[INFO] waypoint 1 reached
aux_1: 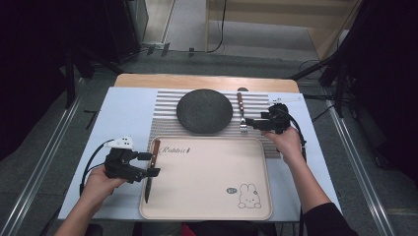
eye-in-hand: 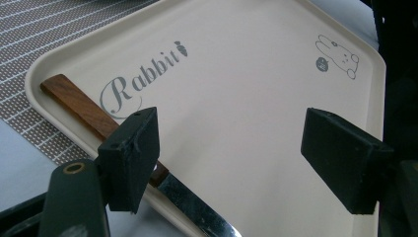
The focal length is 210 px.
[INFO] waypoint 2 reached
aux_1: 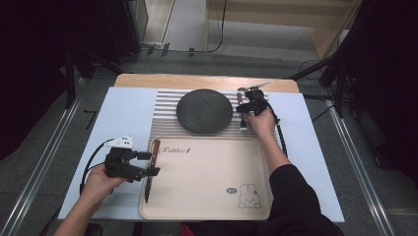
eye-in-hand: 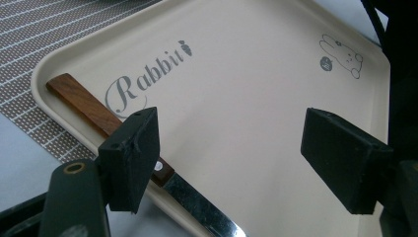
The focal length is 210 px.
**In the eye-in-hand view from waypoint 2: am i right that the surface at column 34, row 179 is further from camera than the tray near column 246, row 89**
No

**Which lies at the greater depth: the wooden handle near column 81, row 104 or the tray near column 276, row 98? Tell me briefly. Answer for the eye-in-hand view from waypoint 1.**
Probably the tray.

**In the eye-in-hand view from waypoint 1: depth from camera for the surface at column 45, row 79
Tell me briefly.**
I'd say 14.4 cm.

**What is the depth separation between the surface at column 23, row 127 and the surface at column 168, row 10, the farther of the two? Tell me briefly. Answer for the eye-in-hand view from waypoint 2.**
Depth difference is 9.1 cm.

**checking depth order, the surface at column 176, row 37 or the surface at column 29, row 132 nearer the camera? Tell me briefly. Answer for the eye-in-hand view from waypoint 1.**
That's the surface at column 29, row 132.

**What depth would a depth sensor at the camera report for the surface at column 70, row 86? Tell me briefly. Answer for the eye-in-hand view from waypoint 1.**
Roughly 14.0 cm from the viewpoint.

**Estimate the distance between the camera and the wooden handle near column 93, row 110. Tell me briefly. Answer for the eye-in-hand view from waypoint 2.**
Around 13.5 cm.

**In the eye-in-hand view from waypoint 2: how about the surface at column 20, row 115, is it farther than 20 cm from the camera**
No

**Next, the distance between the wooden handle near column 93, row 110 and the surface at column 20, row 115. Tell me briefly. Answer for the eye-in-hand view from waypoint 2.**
It comes to 4.4 cm.

